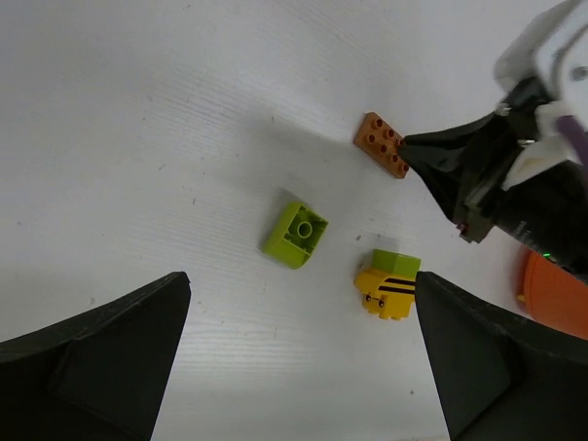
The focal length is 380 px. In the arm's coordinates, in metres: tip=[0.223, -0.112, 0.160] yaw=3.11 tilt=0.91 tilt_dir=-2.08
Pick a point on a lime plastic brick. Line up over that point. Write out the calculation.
Lime plastic brick: at (293, 240)
Where the gripper would land: (200, 241)
Error right in the picture: about 0.068 m
Error up in the picture: about -0.002 m
Picture right, in the arm's axes = (cos(yaw), sin(yaw)) = (cos(3.11), sin(3.11)) = (-1.000, 0.032)
Picture up, in the arm's axes = (-sin(yaw), cos(yaw)) = (-0.032, -1.000)
Move = error right * picture right + error up * picture up = 0.068 * (-1.000, 0.032) + (-0.002) * (-0.032, -1.000) = (-0.068, 0.004) m
Goal = tip + move = (0.223, -0.112) + (-0.068, 0.004) = (0.155, -0.108) m
Length of the move = sqrt((-0.068)^2 + 0.004^2) = 0.068 m
Lined up already (within 0.02 m)? 0.068 >= 0.02, so no
